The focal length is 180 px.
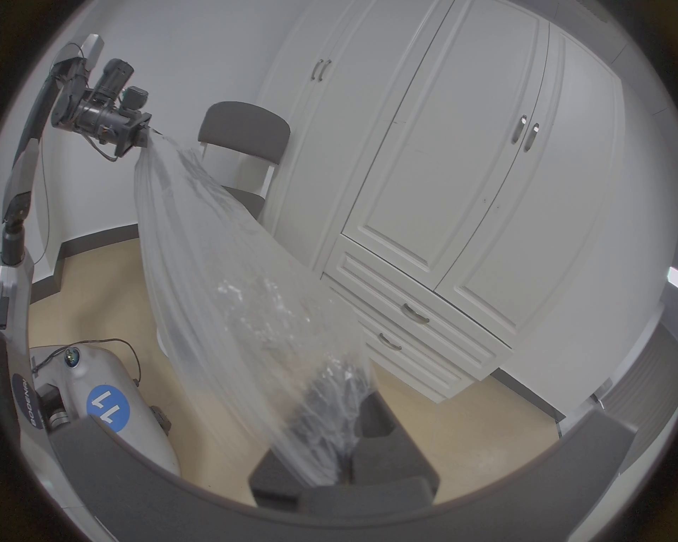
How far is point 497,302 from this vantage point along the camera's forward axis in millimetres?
482

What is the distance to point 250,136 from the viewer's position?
59.9 centimetres

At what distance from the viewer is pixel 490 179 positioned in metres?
0.408

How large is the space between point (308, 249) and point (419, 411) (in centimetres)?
87.7

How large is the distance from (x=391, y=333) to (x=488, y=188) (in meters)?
0.614

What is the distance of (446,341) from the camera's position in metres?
0.585

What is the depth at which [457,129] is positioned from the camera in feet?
1.336

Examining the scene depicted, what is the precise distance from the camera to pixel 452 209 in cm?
49.0

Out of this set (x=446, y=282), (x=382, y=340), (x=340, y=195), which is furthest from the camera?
(x=382, y=340)

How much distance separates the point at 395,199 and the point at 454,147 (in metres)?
0.251

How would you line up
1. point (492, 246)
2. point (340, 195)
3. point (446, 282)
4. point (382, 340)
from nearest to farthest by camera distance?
point (492, 246) → point (446, 282) → point (340, 195) → point (382, 340)

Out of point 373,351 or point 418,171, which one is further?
point 373,351

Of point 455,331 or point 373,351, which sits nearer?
point 455,331

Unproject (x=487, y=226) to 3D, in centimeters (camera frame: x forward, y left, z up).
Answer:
(45.1, -44.8, 13.5)

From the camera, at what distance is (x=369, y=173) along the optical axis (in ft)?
1.908

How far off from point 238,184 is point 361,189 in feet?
2.480

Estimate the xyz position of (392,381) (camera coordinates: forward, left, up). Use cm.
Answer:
(73.8, -24.4, -50.1)

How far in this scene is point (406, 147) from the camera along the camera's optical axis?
1.632 feet

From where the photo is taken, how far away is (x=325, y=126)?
0.599 metres

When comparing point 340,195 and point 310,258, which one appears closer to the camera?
point 340,195

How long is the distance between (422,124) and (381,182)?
0.235m

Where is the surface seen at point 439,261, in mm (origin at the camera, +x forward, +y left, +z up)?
(551, -329, 34)

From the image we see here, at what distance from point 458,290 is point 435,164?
1.355 ft
